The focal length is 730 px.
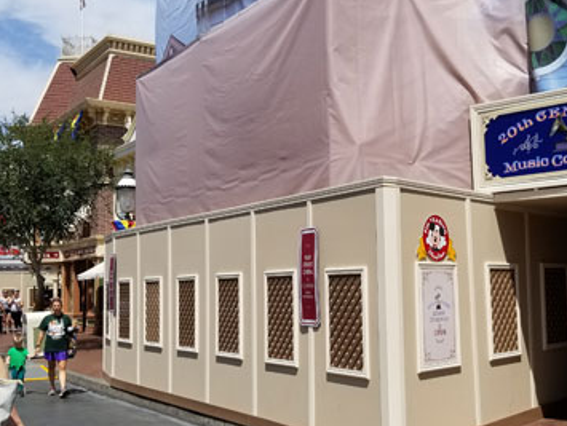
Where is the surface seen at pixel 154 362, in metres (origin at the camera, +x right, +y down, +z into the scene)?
(-2.27, 2.66, 13.08)

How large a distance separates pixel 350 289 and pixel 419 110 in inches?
119

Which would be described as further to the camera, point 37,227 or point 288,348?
point 37,227

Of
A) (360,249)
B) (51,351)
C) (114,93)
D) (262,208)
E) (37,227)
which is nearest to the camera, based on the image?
(360,249)

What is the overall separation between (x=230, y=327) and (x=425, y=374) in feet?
11.9

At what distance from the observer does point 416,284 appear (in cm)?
795

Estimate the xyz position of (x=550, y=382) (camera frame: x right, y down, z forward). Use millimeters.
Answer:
(3683, 2341, 9733)

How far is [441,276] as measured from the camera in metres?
8.26

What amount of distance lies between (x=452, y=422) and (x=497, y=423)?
3.14ft

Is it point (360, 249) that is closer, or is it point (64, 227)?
point (360, 249)

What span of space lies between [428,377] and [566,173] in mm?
3208

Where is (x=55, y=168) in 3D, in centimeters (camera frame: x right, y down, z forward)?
(-695, -135, 2328)

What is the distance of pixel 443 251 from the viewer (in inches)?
328

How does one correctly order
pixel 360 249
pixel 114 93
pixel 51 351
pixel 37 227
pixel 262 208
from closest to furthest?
pixel 360 249 < pixel 262 208 < pixel 51 351 < pixel 37 227 < pixel 114 93

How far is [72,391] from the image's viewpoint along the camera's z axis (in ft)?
50.0

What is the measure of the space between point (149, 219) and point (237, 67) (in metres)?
4.32

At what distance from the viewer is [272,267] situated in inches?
383

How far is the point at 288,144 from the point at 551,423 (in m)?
5.23

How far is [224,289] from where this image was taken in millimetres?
10877

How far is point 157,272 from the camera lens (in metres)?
13.1

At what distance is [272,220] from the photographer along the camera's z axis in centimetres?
981

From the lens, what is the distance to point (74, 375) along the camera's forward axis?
55.0ft

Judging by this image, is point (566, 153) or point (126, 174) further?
point (126, 174)
